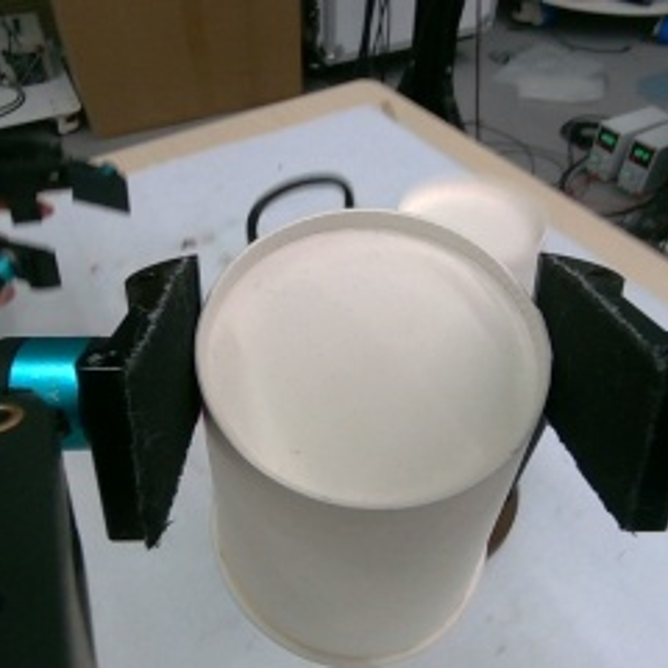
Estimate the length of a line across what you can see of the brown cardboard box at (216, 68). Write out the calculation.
Actual size ≈ 75.2 cm
Edges: (70, 68), (299, 68)
Size in the image = 299 - 70 = 229 px
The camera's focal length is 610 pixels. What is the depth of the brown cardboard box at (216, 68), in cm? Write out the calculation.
Depth = focal length × actual size / size in the image = 610 × 75.2 / 229 = 200.3 cm
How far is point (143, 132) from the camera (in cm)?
201.9
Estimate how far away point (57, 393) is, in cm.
7.7
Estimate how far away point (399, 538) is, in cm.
8.8
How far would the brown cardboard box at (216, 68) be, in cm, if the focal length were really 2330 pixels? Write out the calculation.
Depth = focal length × actual size / size in the image = 2330 × 75.2 / 229 = 765.1 cm
